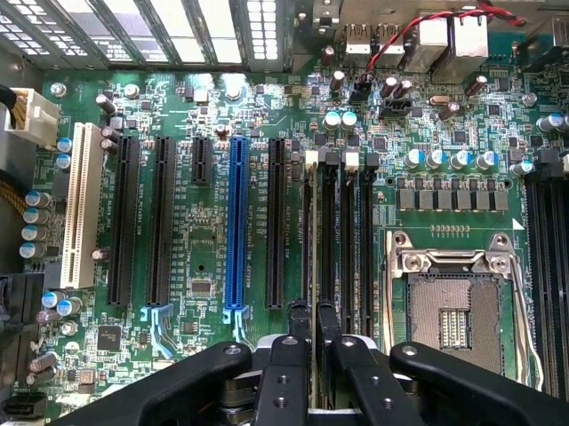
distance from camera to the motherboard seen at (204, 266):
18.8 cm
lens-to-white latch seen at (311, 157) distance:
17.7 cm
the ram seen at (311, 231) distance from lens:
18.7 cm
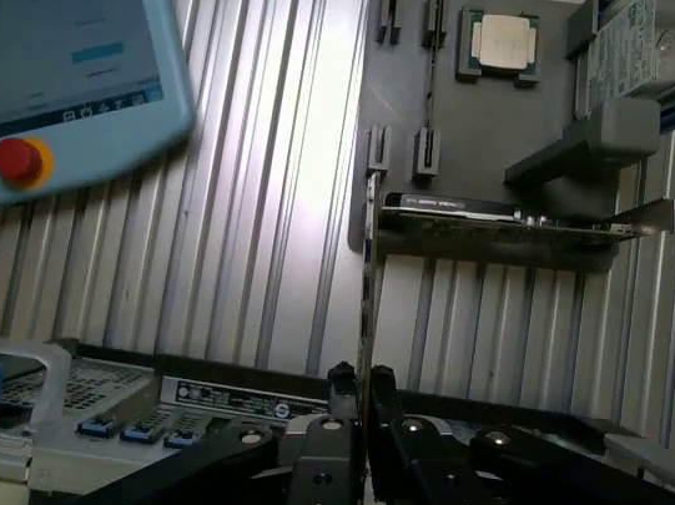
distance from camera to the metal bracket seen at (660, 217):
27.4 cm
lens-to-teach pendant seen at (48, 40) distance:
34.9 cm
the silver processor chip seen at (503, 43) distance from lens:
37.7 cm
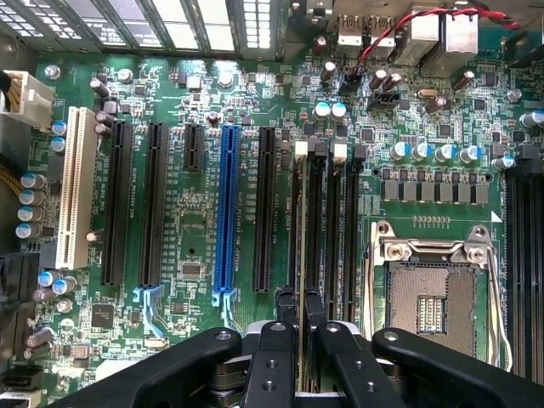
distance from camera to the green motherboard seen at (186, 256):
18.7 cm
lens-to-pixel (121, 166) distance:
18.3 cm
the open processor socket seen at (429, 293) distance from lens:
18.6 cm
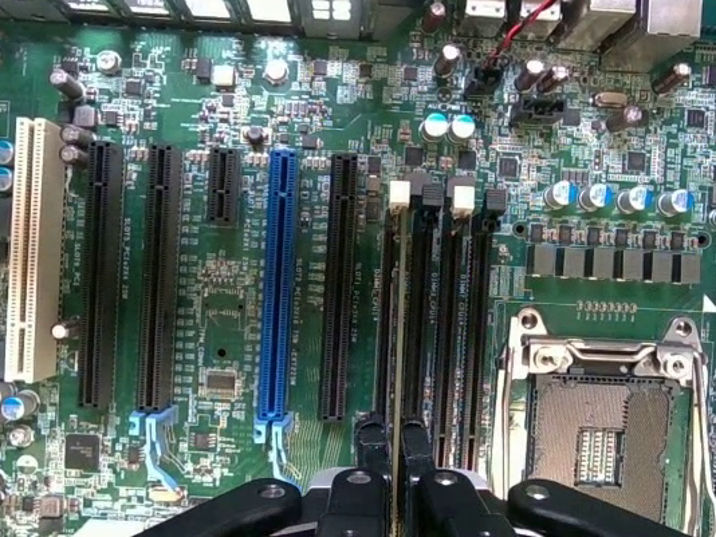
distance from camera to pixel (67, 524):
17.9 cm
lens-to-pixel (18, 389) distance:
17.9 cm
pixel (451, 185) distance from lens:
18.2 cm
